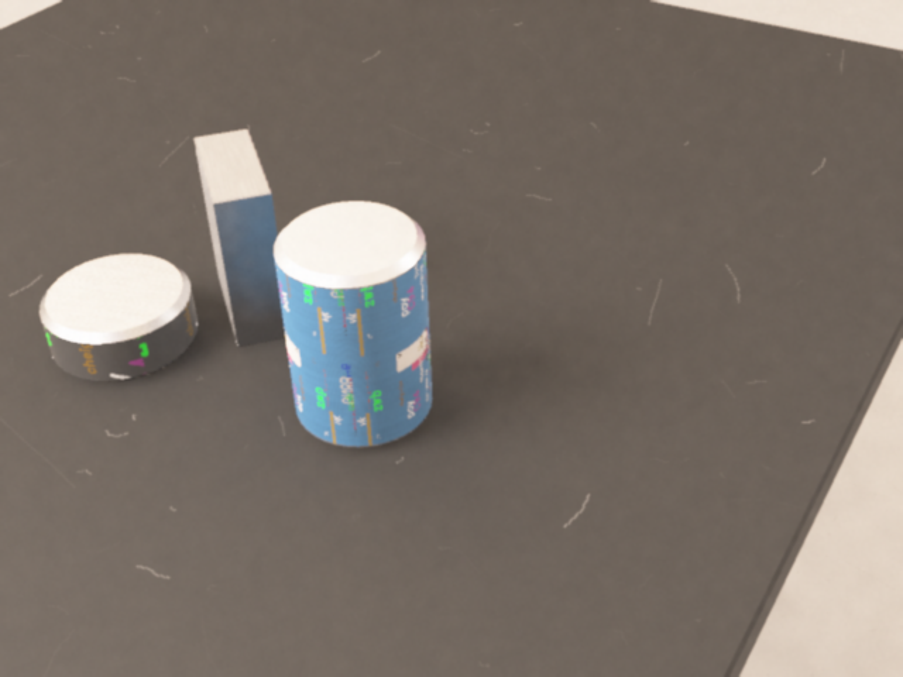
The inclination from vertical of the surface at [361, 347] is 0 deg.
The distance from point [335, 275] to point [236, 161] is 146 mm.
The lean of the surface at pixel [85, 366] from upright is 0 deg.
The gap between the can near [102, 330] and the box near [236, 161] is 19 mm.
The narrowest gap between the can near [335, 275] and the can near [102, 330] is 78 mm.
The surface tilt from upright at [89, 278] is 90 deg.
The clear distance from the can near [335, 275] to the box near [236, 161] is 41 mm.
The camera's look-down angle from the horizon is 38 deg.
